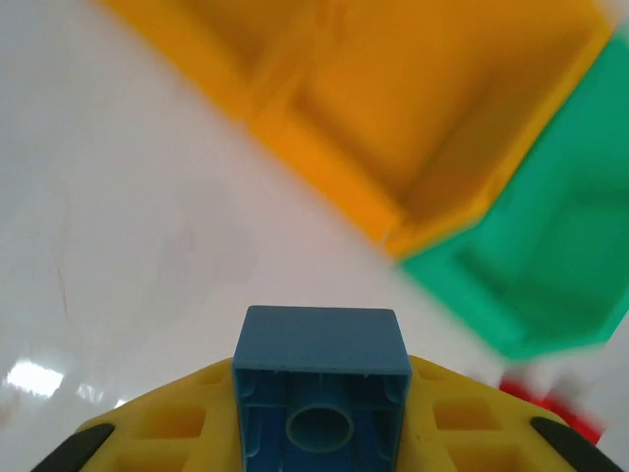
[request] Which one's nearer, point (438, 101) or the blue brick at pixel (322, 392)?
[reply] Should be the blue brick at pixel (322, 392).
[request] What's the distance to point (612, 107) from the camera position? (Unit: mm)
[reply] Around 251 millimetres.
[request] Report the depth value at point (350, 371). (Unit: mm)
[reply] Its depth is about 65 millimetres.
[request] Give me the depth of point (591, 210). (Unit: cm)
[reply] 28.5 centimetres.
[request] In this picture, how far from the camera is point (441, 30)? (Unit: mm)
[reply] It's 265 millimetres away.
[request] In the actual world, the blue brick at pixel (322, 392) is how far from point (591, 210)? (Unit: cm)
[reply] Around 30.3 centimetres.
